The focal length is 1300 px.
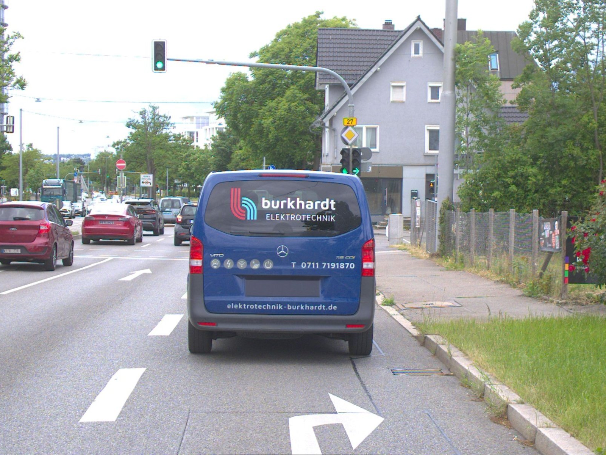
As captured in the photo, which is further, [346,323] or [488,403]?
[346,323]

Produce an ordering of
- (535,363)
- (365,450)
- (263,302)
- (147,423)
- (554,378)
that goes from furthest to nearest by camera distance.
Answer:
(263,302), (535,363), (554,378), (147,423), (365,450)

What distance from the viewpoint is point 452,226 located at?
32.5m

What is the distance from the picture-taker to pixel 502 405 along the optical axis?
30.7ft

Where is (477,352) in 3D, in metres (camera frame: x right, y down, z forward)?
(1.65, 1.17, 12.26)

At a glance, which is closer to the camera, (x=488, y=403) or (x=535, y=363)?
(x=488, y=403)

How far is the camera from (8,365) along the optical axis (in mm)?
12152

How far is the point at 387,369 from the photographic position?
12326mm

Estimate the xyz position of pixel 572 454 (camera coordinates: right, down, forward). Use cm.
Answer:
(157, 131, 761)

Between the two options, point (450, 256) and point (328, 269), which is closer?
point (328, 269)

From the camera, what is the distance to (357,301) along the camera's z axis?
12.0m

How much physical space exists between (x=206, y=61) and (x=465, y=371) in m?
28.4

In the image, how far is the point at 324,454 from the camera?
8.17 meters

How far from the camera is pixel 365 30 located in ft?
262

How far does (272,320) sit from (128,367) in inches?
57.4

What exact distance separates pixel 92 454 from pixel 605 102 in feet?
85.8

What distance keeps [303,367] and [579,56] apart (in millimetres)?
22210

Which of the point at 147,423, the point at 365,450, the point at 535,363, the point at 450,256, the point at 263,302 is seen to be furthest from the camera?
the point at 450,256

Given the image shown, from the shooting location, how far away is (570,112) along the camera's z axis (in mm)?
32066

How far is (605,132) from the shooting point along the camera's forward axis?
32.0m

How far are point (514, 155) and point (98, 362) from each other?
22.1 metres

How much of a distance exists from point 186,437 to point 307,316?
11.8 ft

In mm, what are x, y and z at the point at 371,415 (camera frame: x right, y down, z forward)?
(508, 1377, 9584)
